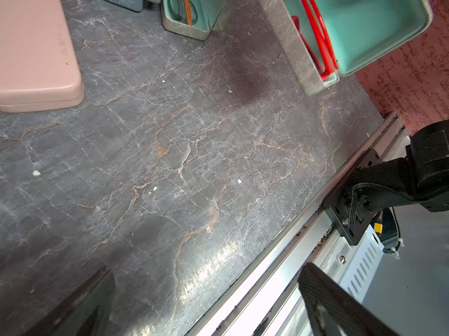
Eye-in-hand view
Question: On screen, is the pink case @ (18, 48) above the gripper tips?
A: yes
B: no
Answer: A

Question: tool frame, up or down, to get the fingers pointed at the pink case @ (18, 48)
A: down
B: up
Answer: B

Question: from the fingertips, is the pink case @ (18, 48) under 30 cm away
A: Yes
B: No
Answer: A

